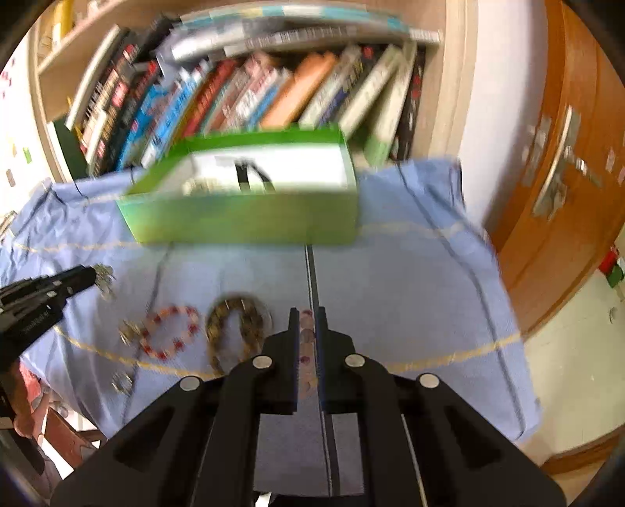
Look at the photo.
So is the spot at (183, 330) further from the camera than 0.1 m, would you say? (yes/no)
Yes
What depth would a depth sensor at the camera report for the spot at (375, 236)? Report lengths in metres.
Around 0.265 m
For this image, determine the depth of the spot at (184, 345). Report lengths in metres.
Around 0.177 m
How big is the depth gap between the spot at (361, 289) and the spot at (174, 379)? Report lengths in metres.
Around 0.062 m
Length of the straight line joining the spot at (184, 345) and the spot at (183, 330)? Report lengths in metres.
Around 0.016 m
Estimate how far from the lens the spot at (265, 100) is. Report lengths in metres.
Around 0.318 m
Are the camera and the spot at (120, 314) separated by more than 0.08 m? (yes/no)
Yes
